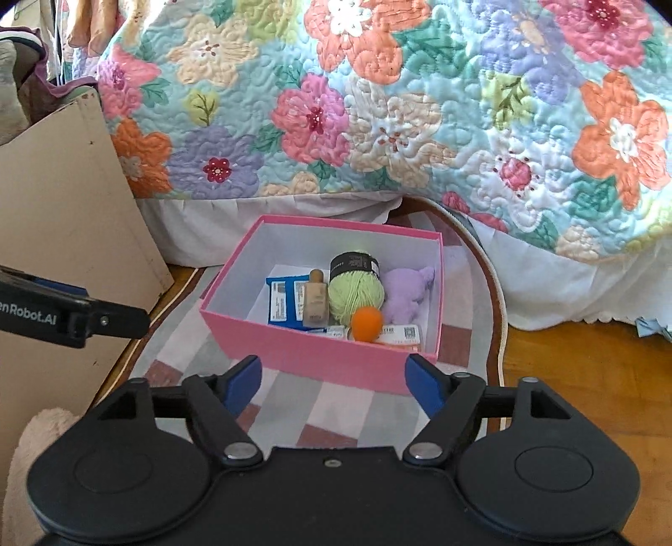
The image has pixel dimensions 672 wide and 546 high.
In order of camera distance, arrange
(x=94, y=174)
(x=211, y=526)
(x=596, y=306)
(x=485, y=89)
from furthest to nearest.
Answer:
1. (x=596, y=306)
2. (x=94, y=174)
3. (x=485, y=89)
4. (x=211, y=526)

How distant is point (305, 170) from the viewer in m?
0.49

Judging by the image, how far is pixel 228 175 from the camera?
47.9 cm

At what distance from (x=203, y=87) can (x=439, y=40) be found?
1.150 feet

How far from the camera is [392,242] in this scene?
45.5 centimetres

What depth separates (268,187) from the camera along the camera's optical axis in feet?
1.65

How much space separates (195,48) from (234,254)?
35.5 centimetres

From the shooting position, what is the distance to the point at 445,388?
96 mm

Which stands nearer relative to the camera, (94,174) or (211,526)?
(211,526)

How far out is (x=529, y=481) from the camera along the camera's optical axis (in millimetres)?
42

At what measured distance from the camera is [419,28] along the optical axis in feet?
0.76

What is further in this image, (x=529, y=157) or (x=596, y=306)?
(x=596, y=306)

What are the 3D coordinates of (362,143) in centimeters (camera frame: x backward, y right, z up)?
(-38.9, 4.0, 19.9)

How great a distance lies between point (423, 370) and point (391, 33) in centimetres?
33.6

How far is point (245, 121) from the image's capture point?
435mm

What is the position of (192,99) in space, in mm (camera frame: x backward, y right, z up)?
(-382, -216, 296)

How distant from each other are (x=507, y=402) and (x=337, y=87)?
0.40 m

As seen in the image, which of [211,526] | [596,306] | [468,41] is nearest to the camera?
[211,526]

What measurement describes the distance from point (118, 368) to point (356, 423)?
0.39 meters

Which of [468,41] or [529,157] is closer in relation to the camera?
[468,41]

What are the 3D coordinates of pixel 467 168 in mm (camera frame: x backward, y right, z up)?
(-331, 161, 148)

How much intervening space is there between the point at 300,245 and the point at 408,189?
19.6 cm

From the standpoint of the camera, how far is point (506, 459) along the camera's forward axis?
5.0 centimetres
